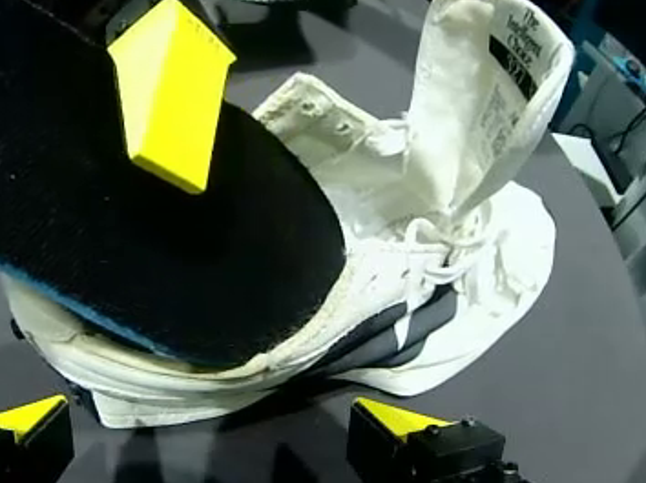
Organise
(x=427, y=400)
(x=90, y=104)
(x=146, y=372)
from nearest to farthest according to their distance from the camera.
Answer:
1. (x=90, y=104)
2. (x=146, y=372)
3. (x=427, y=400)

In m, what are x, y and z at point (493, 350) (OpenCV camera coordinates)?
(0.110, 0.064, 0.219)

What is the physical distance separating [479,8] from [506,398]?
203 mm

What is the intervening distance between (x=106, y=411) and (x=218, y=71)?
0.15 meters

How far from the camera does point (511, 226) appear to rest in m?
0.20

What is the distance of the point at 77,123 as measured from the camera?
0.194ft

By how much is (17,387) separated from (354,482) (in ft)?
0.61

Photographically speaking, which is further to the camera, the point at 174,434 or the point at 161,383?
the point at 174,434

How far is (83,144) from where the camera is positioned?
0.195ft

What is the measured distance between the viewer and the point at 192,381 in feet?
0.37

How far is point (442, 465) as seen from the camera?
0.07 meters

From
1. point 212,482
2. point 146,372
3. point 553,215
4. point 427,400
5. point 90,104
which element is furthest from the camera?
point 553,215

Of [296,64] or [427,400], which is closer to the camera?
[427,400]

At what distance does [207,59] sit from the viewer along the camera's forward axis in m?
0.07

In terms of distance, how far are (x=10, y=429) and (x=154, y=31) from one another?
9.1cm

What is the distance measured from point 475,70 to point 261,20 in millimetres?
346

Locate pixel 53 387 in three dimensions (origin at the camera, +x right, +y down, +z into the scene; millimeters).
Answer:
(-136, 76, 154)

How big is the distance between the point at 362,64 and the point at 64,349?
36.6 centimetres

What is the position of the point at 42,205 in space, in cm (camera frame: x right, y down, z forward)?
(-4.5, -0.7, 5.1)

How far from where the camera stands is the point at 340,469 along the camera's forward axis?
16.8 centimetres

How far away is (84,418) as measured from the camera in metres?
0.15

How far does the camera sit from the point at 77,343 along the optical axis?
0.09m

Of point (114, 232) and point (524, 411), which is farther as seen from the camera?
point (524, 411)
